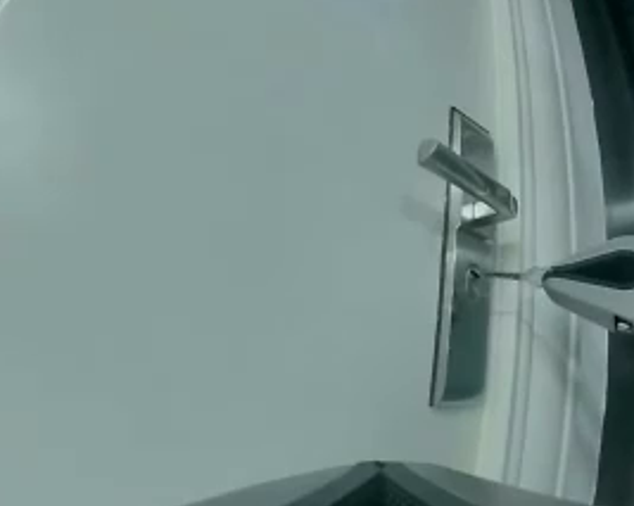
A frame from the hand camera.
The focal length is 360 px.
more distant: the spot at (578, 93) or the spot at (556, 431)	The spot at (578, 93).
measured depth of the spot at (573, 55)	55.8cm.
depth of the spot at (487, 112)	42.2cm.
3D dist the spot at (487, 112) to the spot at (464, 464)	42.9cm.
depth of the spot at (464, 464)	31.0cm.
